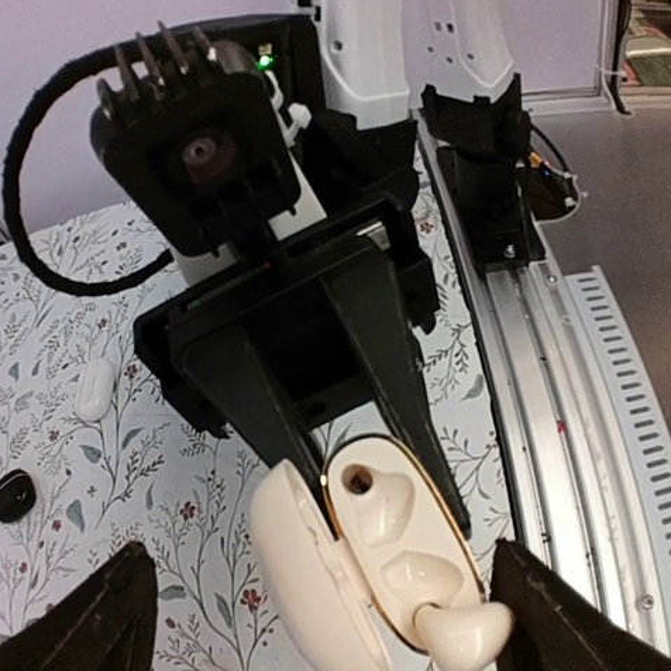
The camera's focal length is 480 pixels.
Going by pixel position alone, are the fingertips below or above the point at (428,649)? above
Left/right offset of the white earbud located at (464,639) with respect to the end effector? 27 mm right
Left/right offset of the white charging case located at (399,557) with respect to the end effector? 16 mm right
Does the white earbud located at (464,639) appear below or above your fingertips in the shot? below
